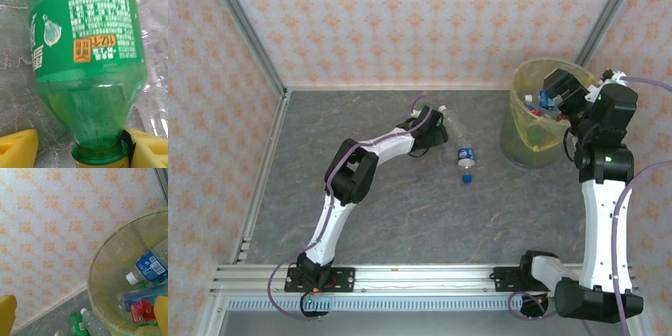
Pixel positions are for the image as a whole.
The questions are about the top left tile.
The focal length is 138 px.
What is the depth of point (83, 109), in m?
0.060
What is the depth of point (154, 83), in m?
0.147
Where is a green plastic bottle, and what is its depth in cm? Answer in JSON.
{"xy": [85, 70], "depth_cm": 5.5}
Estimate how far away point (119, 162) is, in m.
0.066
